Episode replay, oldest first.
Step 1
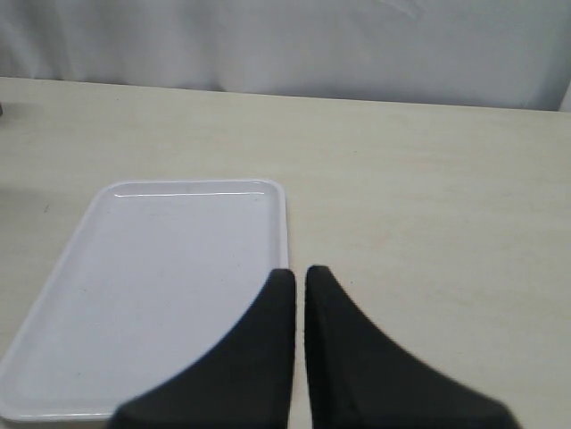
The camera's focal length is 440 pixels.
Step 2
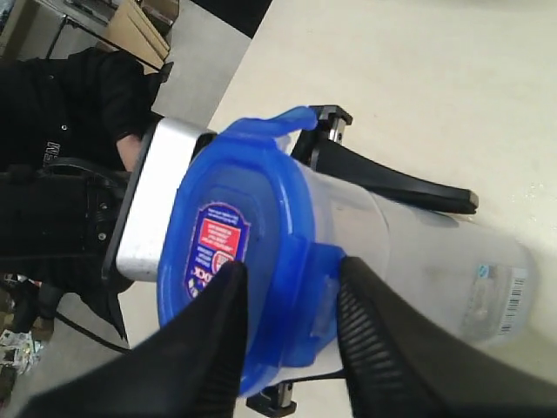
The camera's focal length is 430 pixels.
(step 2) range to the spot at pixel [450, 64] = 29.4 cm
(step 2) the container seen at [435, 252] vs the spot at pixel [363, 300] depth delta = 7.6 cm
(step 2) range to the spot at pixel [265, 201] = 11.8 cm
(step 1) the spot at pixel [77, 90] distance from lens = 70.9 cm
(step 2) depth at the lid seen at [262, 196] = 11.9 cm
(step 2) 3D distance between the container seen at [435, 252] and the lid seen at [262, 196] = 8.5 cm
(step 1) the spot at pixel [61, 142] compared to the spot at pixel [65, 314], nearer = the spot at pixel [65, 314]
